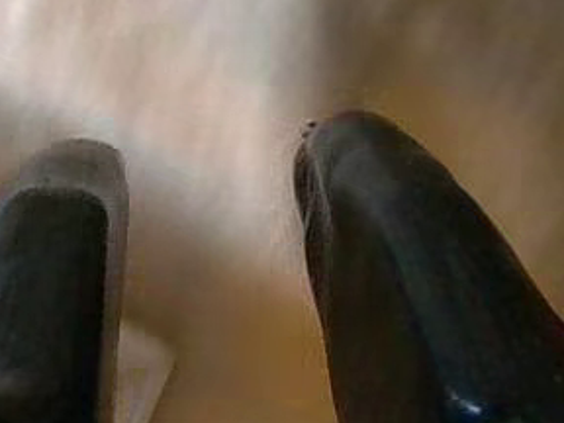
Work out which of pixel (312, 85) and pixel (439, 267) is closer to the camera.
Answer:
Pixel (439, 267).
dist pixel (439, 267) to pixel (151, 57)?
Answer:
78 mm.
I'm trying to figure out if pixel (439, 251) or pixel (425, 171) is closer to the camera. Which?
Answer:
Pixel (439, 251).
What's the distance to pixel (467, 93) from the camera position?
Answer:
121 mm.
